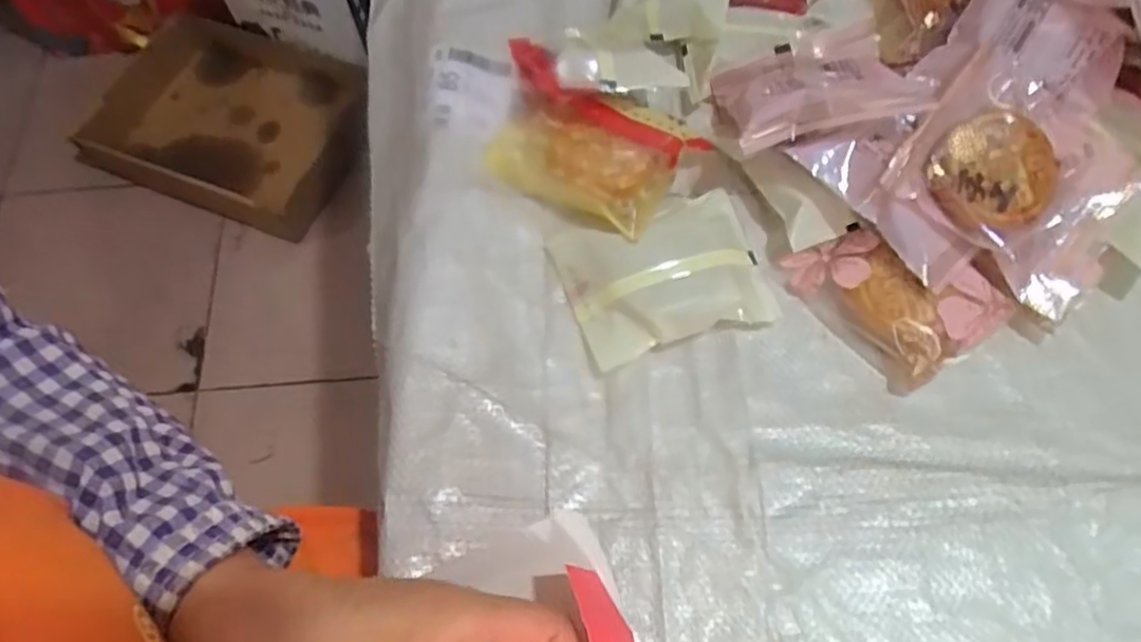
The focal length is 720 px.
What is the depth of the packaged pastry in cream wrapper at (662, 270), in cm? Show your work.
Opposite edges: (571, 308), (753, 252)
Actual size ≈ 11.6 cm
Size in the image = sqrt((753 - 571)^2 + (308 - 252)^2) = 190 px
Distance from the camera = focal length * actual size / size in the image = 720 * 11.6 / 190 = 44.0 cm
